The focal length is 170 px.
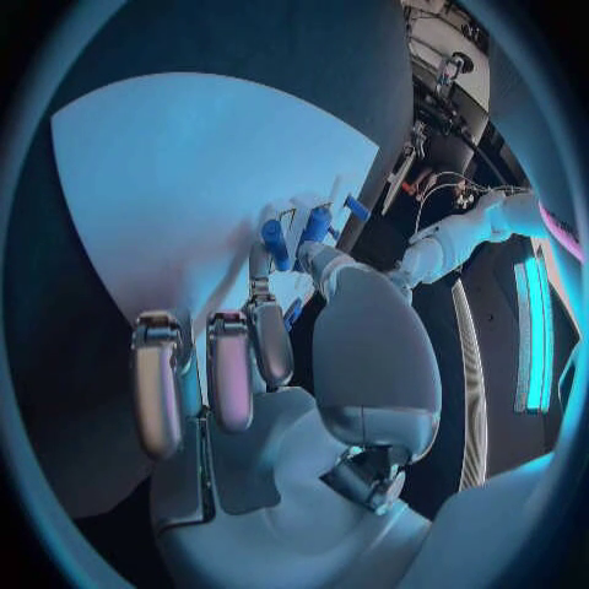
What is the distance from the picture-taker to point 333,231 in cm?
24.3

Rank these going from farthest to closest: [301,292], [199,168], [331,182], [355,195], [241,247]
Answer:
[301,292]
[355,195]
[331,182]
[241,247]
[199,168]

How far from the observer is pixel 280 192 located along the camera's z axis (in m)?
0.12

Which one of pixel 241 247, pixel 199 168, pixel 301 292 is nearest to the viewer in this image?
pixel 199 168

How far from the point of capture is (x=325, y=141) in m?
0.12

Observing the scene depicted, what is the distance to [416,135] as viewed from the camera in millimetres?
763

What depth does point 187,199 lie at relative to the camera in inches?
2.64

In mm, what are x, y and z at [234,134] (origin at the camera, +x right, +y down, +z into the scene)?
(-28, -64, 66)

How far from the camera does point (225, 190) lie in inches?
3.26

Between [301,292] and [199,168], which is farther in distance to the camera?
[301,292]

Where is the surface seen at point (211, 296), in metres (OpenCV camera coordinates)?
(-0.063, 0.002, 0.123)

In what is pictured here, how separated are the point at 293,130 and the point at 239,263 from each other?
0.298 ft

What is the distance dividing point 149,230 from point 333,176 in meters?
0.18

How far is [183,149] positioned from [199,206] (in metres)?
0.03

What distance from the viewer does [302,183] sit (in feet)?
0.45

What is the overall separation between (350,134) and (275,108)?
0.401 feet

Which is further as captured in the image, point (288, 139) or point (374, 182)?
point (374, 182)

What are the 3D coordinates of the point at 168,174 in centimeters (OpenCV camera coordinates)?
(-5.3, -4.1, 5.3)

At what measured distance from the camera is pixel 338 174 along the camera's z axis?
18.0 cm

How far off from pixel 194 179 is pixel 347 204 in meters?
0.24

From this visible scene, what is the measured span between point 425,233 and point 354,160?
31.5 centimetres

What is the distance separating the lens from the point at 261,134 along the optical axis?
0.08 m
